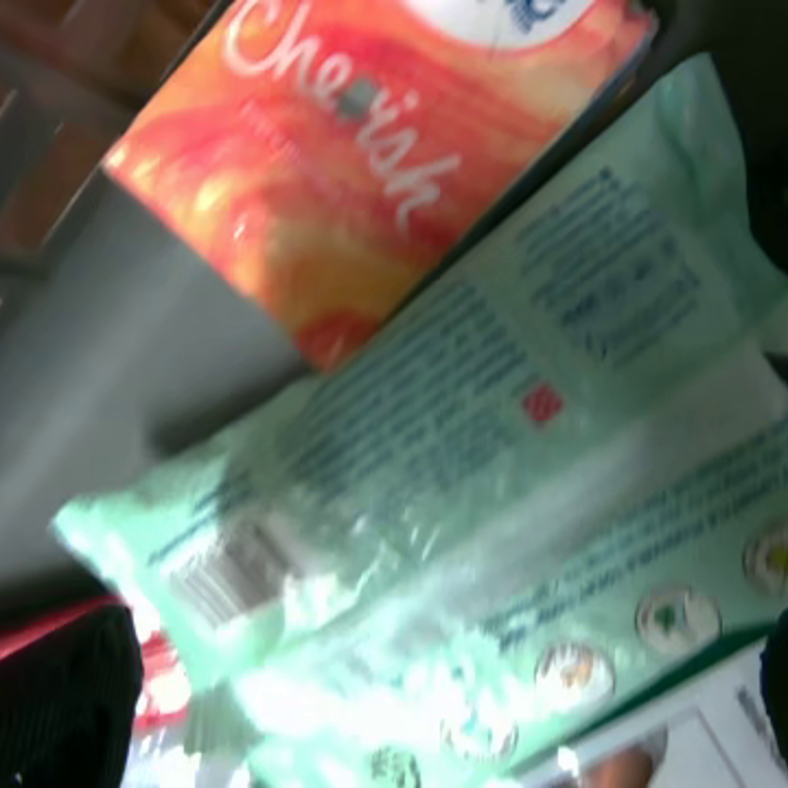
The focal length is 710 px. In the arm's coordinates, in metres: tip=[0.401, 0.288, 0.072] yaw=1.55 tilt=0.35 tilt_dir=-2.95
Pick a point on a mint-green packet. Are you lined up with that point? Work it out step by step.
Mint-green packet: at (583, 473)
Spot straight below the gripper: (449, 591)
Error right in the picture ≈ 0.022 m
Error up in the picture ≈ 0.019 m
Picture right, in the arm's axes = (cos(yaw), sin(yaw)) = (cos(1.55), sin(1.55)) = (0.021, 1.000)
Picture up, in the arm's axes = (-sin(yaw), cos(yaw)) = (-1.000, 0.021)
Move = error right · picture right + error up · picture up = 0.022 · (0.021, 1.000) + 0.019 · (-1.000, 0.021) = (-0.019, 0.022) m
Target = tip + move = (0.401, 0.288) + (-0.019, 0.022) = (0.382, 0.310) m
Length of the move = √((-0.019)² + 0.022²) = 0.029 m
Lined up (within 0.02 m)? 0.029 ≥ 0.02, so no
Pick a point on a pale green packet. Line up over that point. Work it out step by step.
Pale green packet: at (515, 390)
Spot straight below the gripper: (449, 591)
Error right in the picture ≈ 0.010 m
Error up in the picture ≈ 0.032 m
Picture right, in the arm's axes = (cos(yaw), sin(yaw)) = (cos(1.55), sin(1.55)) = (0.021, 1.000)
Picture up, in the arm's axes = (-sin(yaw), cos(yaw)) = (-1.000, 0.021)
Move = error right · picture right + error up · picture up = 0.010 · (0.021, 1.000) + 0.032 · (-1.000, 0.021) = (-0.032, 0.011) m
Target = tip + move = (0.401, 0.288) + (-0.032, 0.011) = (0.369, 0.299) m
Length of the move = √((-0.032)² + 0.011²) = 0.034 m
Lined up already (within 0.02 m)? 0.034 ≥ 0.02, so no
